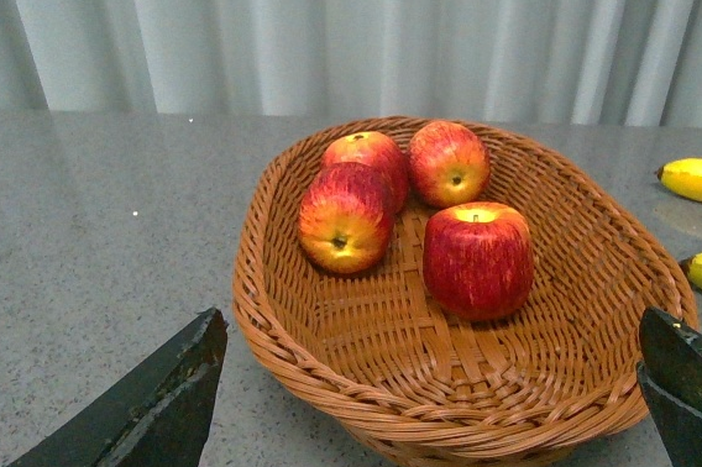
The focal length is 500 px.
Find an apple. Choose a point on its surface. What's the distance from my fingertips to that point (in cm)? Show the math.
Where the fingertips would meet: at (423, 316), depth ≈ 10.2 cm
Apple: at (477, 257), depth ≈ 26.7 cm
Forward = object depth - fingertip depth = 26.7 - 10.2 = 16.5 cm
Right of the fingertips ≈ 4.4 cm
Down from the fingertips ≈ 0.3 cm
Total distance = √(forward² + right² + down²) = √(16.5² + 4.4² + 0.3²) = 17.1 cm
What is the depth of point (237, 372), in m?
0.279
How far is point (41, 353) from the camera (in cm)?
29.0
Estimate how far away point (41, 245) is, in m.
0.390
